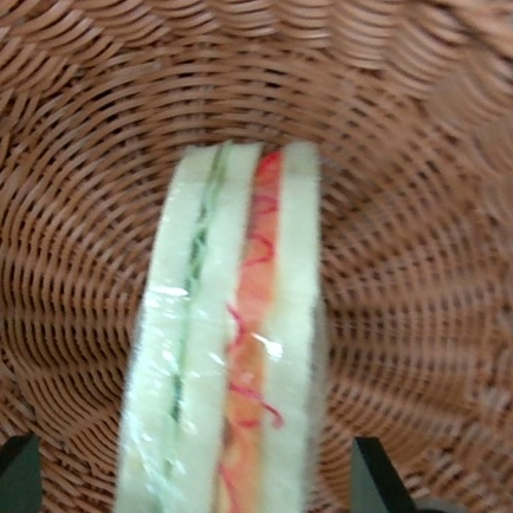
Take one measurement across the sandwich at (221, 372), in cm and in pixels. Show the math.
Real size ~ 5.2 cm
Edge pixels: (131, 361), (325, 386)
Apparent size = sqrt((325 - 131)**2 + (386 - 361)**2) = 196 px
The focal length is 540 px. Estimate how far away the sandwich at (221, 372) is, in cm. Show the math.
Distance from the camera = focal length * real size / apparent size = 540 * 5.2 / 196 = 14.3 cm
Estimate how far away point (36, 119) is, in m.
0.205
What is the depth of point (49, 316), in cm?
23.3
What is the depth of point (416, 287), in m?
0.205
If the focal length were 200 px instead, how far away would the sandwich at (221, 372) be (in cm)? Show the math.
Distance from the camera = focal length * real size / apparent size = 200 * 5.2 / 196 = 5.3 cm
